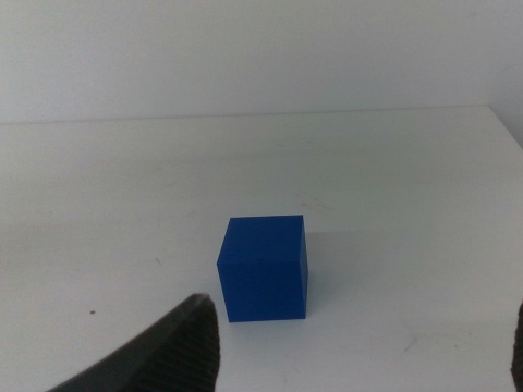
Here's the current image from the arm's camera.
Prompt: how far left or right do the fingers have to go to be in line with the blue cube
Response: Should be 5.3 cm to the left.

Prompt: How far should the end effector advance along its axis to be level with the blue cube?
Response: The blue cube is 16.4 cm ahead.

